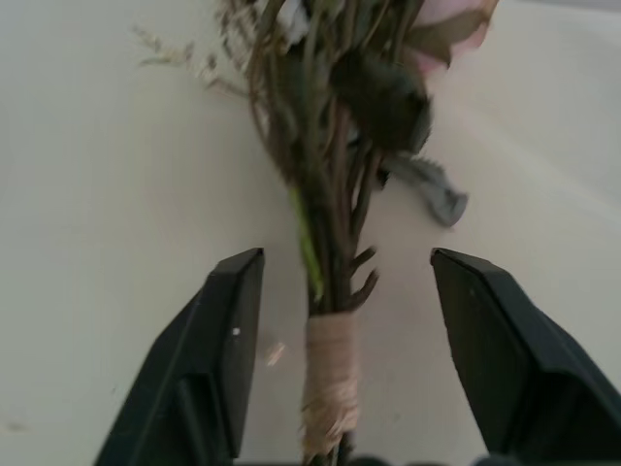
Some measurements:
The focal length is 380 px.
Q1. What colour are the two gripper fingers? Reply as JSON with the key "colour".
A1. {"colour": "black"}

Q2. Determine whether the rose bouquet @ (330,291) is located at a distance greater than 20 cm from the camera. (yes/no)
A2. no

Q3. Between the point at (346,241) and the point at (477,27), which is nearer the lens?
A3. the point at (346,241)

Q4. Give me the range from the camera to the twine wrap @ (330,383). No need to be exact.
A4. 10 cm

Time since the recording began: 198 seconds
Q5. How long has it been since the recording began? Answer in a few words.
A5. 198 seconds

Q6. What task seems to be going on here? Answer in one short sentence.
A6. The gripper seems to be reaching to pick up a bunch of flowers by its wrapped stems.

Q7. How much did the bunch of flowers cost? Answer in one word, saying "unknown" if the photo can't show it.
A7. Unknown

Q8. Tell me which of the point at (310,114) and the point at (526,305) is more distant from the lens.
A8. the point at (310,114)

